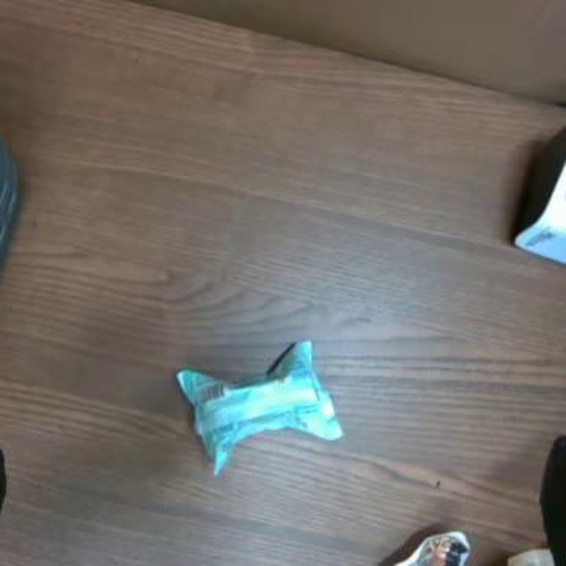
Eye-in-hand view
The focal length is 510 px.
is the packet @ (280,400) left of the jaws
No
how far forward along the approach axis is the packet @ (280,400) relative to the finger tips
25.5 cm
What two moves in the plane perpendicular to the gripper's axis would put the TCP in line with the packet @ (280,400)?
1.1 cm to the right / 19.0 cm down
